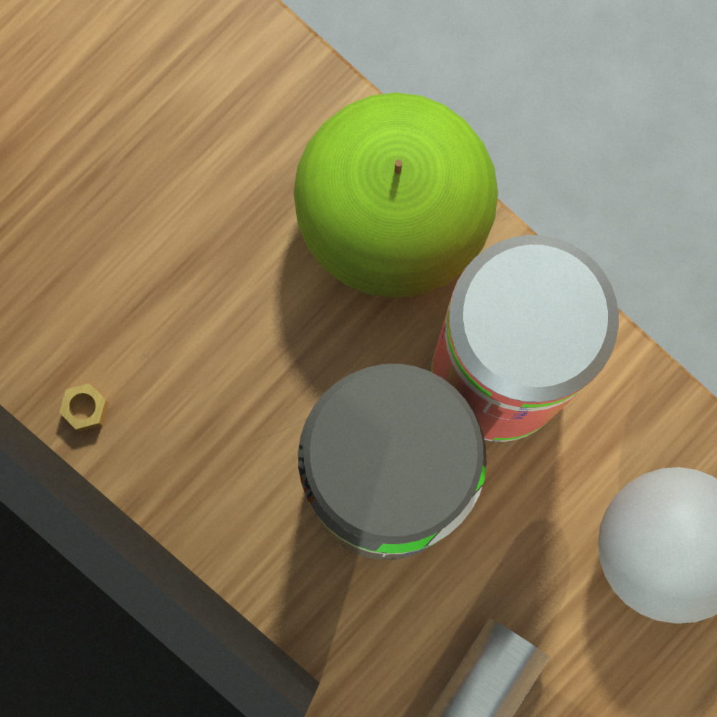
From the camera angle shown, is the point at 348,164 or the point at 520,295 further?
the point at 348,164

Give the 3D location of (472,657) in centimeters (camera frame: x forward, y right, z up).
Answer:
(58.5, 4.2, -11.1)

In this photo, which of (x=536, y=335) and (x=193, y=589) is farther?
(x=193, y=589)

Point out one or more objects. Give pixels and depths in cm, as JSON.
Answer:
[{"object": "jar", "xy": [391, 460], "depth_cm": 49.0}, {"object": "can", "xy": [526, 333], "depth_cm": 48.8}]

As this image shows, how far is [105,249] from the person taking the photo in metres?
0.629

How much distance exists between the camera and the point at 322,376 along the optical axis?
24.48 inches

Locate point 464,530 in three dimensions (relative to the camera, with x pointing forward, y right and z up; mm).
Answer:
(613, 41, -67)

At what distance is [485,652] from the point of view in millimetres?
583

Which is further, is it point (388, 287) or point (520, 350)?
point (388, 287)

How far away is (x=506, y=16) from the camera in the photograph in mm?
1438

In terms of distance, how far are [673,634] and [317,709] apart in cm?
13.9

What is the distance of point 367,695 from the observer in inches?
23.75

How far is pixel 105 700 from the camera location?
60.0 cm

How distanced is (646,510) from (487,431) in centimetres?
6.5

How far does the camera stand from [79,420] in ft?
2.003

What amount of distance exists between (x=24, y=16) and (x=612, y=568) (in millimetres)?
322

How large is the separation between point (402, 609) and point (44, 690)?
0.140 m

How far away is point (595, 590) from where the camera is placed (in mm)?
609
